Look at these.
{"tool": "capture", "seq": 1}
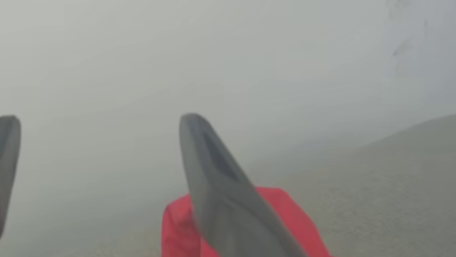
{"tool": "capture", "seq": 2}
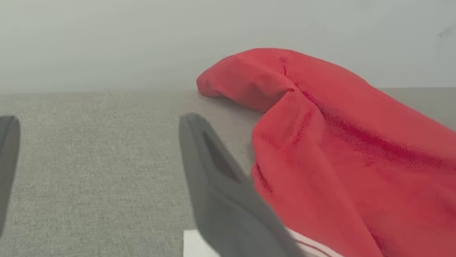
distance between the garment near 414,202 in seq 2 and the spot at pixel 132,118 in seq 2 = 24 centimetres
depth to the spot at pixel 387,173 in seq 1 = 51 centimetres
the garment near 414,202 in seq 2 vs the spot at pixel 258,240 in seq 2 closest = the spot at pixel 258,240 in seq 2
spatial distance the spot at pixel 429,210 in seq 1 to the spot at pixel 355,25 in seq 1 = 30 centimetres
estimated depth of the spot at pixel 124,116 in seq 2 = 40 centimetres
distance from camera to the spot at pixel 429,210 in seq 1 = 45 centimetres
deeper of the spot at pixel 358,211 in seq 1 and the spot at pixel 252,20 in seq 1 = the spot at pixel 252,20 in seq 1
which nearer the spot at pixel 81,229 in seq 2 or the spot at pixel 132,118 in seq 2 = the spot at pixel 81,229 in seq 2
